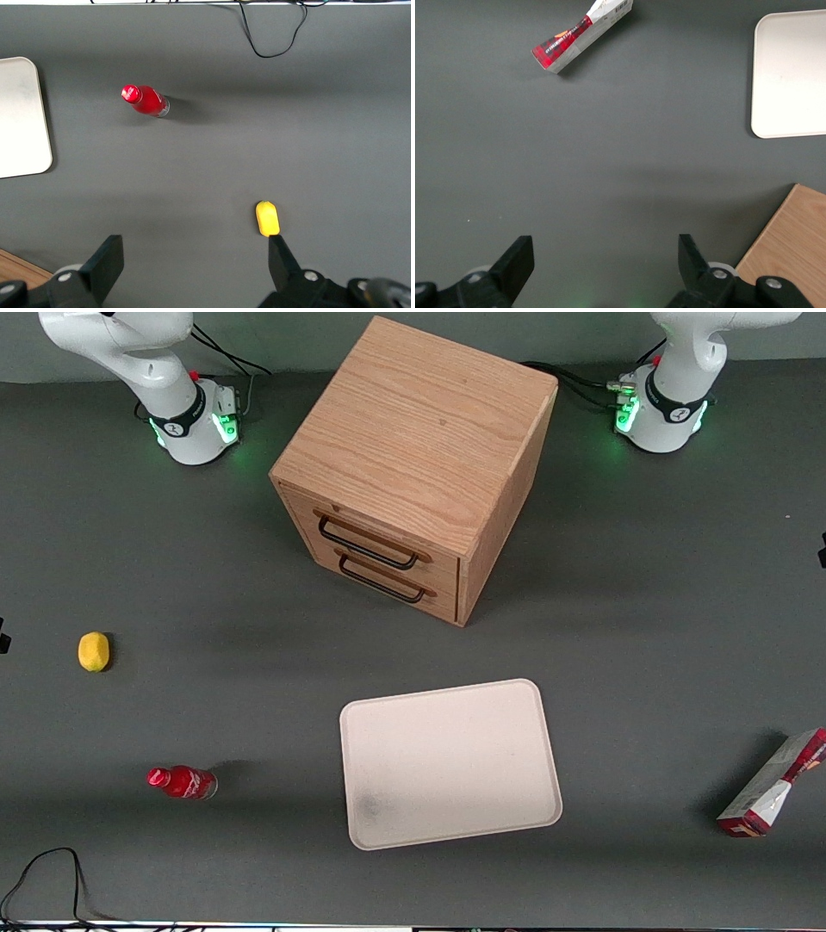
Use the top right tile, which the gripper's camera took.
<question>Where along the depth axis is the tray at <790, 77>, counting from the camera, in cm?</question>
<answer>55.7cm.</answer>
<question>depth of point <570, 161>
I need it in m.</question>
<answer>That's 0.597m.</answer>
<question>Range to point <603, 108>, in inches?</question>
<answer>About 22.5in.</answer>
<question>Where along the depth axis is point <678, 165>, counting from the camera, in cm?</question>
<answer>59.9cm.</answer>
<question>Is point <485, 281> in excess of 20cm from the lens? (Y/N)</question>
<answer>N</answer>
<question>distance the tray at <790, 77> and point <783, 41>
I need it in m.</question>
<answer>Best guess: 0.079m.</answer>
